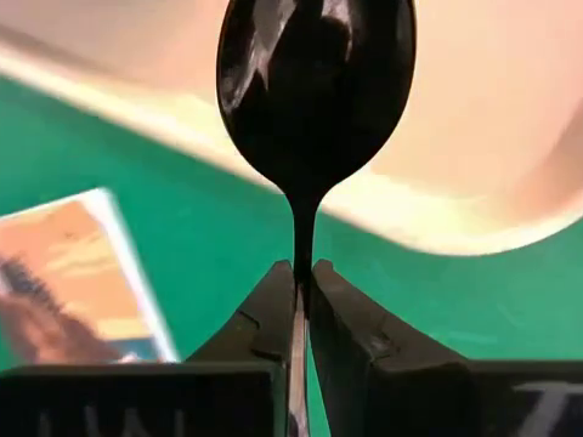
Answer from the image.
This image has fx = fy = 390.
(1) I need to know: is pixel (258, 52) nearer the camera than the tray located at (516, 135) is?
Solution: yes
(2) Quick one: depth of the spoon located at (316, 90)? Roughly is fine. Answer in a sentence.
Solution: Along the camera's viewing axis, the spoon located at (316, 90) is 89 mm out.
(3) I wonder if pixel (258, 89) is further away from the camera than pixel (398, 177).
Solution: no
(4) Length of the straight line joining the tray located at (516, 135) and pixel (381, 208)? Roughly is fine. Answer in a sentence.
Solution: The direct distance between the tray located at (516, 135) and pixel (381, 208) works out to 73 mm.
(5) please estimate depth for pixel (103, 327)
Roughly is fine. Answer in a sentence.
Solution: From the look of it, pixel (103, 327) is 311 mm from the camera.
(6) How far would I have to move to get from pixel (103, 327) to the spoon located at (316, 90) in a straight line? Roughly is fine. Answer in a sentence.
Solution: Between pixel (103, 327) and the spoon located at (316, 90), the distance is 295 mm.
